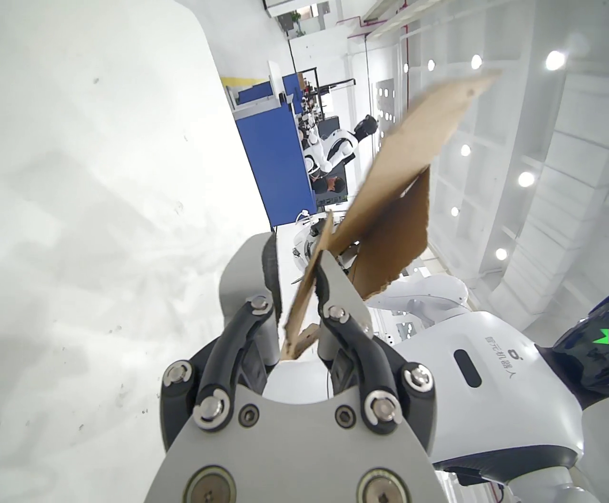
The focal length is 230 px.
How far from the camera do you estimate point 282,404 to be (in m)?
0.061

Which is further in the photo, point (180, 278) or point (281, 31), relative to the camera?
point (281, 31)

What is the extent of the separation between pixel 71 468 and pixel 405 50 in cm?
838.8

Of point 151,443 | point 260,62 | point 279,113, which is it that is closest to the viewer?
point 151,443

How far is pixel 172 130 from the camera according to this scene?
13.72 inches

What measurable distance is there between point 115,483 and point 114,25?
19.53 inches

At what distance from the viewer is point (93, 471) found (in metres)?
0.162

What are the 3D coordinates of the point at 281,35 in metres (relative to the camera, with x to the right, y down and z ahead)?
(-0.365, -5.427, 5.287)

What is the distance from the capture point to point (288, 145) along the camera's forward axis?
1.128 m

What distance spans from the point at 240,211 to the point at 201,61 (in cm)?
33.8

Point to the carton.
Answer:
[394,205]

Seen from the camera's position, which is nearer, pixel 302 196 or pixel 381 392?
pixel 381 392

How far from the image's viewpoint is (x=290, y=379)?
1.678 feet

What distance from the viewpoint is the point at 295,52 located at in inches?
221.42

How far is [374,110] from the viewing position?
6.290 meters

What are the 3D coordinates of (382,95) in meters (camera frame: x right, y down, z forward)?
(2.407, -4.530, 6.172)

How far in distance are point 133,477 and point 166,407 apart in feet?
0.780

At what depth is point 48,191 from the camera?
17.2 cm
